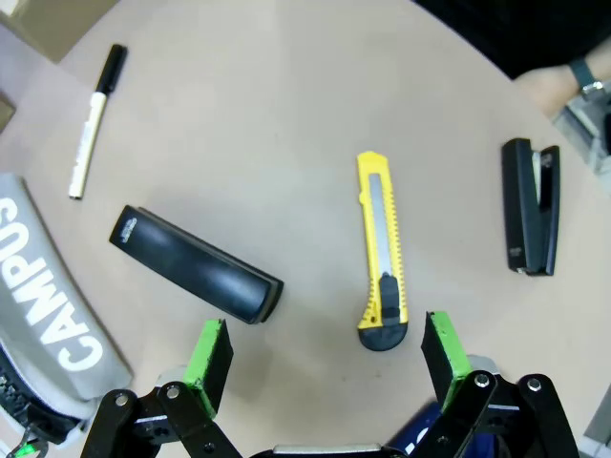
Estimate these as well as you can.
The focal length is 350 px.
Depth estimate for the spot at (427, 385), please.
~9.8 in.
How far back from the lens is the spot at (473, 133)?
~10.8 in.
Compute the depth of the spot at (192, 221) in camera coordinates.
~9.4 in.
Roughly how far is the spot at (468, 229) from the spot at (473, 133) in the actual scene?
~3.4 in.
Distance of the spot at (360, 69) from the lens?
~10.5 in.
